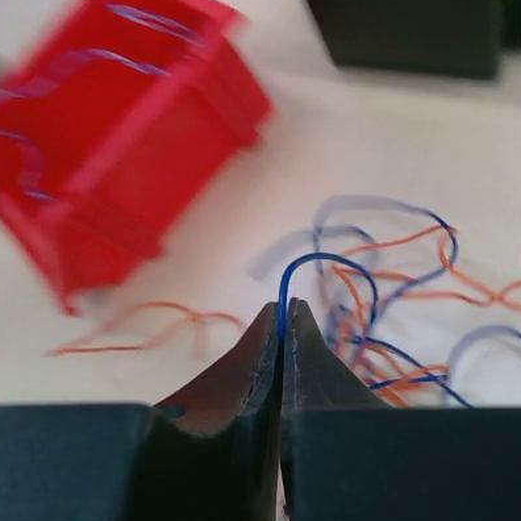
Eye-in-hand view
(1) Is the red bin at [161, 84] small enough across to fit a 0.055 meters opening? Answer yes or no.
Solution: No
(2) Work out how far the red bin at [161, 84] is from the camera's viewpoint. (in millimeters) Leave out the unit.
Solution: 254
